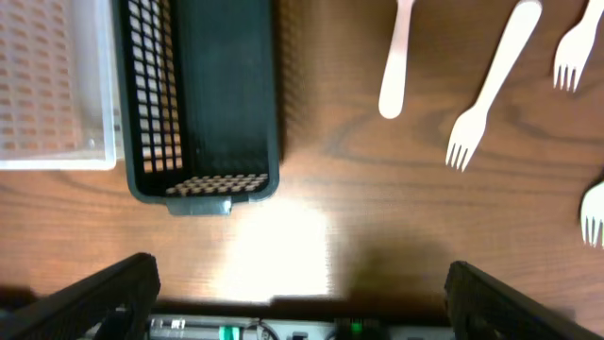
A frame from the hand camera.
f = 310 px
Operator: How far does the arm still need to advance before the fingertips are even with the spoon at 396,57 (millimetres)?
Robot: Approx. 241mm.
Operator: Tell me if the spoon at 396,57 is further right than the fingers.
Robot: Yep.
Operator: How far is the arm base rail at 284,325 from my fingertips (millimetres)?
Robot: Approx. 248mm.
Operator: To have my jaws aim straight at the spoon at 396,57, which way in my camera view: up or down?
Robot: Up.
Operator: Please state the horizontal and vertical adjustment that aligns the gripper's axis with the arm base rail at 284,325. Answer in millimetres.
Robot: 16mm to the left and 201mm down.
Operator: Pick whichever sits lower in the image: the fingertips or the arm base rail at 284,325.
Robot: The arm base rail at 284,325.
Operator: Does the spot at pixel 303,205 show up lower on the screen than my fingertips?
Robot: Nope.
